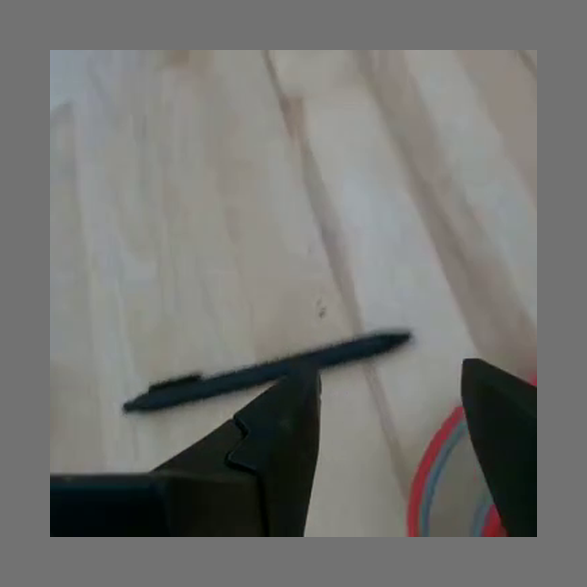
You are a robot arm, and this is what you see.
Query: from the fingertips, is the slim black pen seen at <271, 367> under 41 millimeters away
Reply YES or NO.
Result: NO
